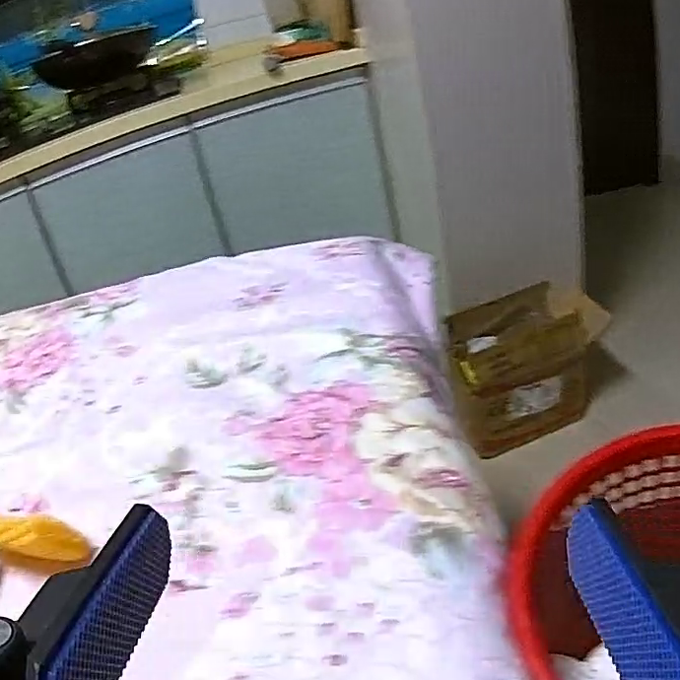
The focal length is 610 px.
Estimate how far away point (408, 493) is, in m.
0.296
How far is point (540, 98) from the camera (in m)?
1.030
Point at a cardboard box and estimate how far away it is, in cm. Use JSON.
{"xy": [519, 351], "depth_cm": 113.4}
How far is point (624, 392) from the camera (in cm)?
130.1
